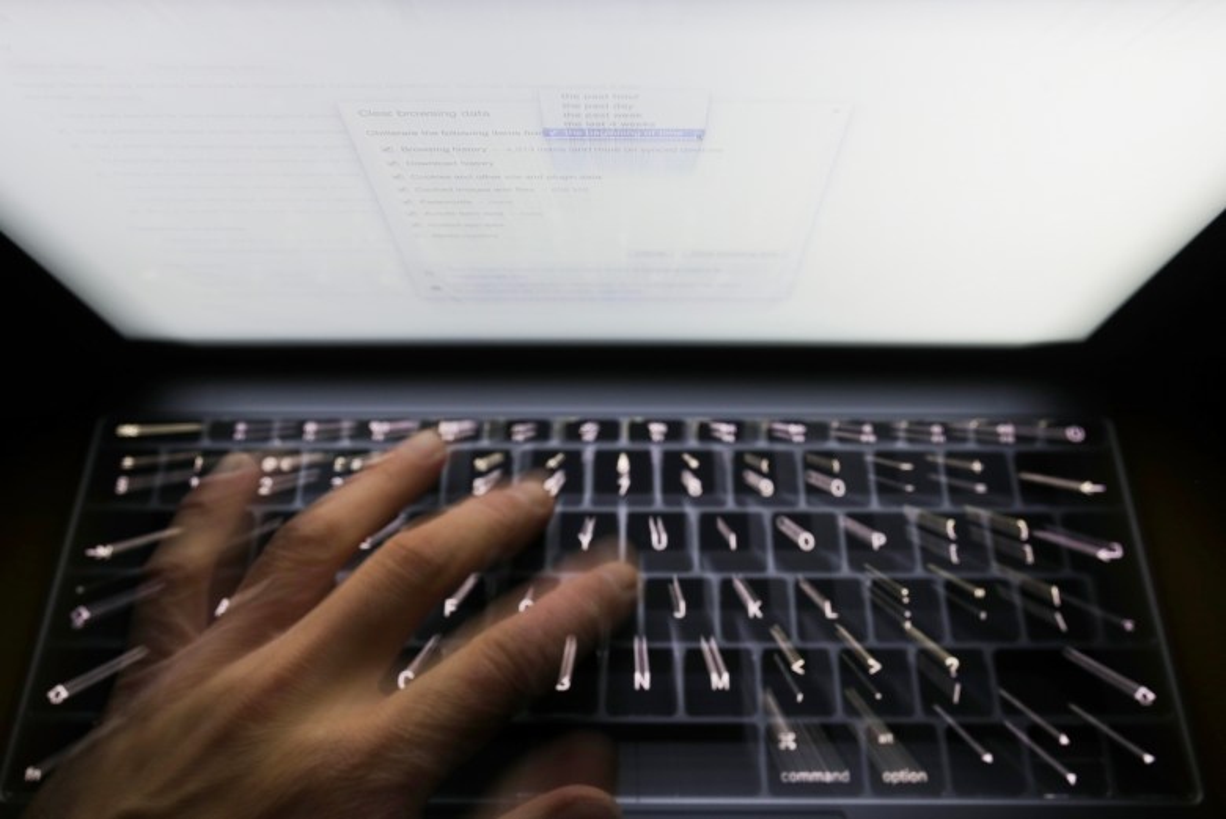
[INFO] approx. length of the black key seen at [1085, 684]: 41 mm.
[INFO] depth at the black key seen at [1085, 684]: 202 mm.
